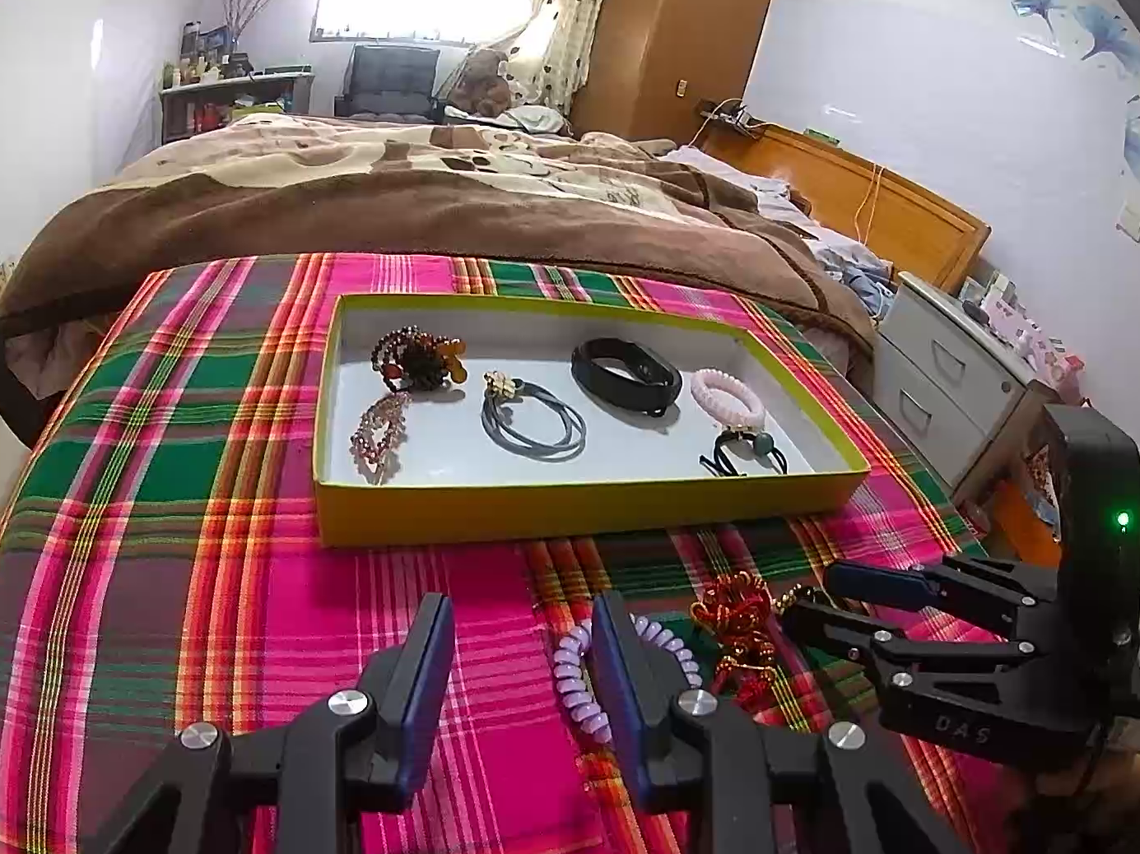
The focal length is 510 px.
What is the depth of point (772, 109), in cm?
159.9
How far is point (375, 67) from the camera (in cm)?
190.1
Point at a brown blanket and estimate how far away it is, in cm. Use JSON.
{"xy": [269, 184], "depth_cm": 61.5}
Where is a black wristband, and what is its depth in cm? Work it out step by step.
Location: (658, 385)
Edge pixels: (572, 354), (678, 395)
Apparent span = sqrt((678 - 572)^2 + (395 - 354)^2) = 114 px
True span: about 6.5 cm
Depth = focal length * true span / apparent span = 510 * 6.5 / 114 = 29.1 cm
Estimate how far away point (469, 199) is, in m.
0.75
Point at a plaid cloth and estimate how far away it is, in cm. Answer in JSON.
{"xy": [160, 585], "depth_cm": 14.7}
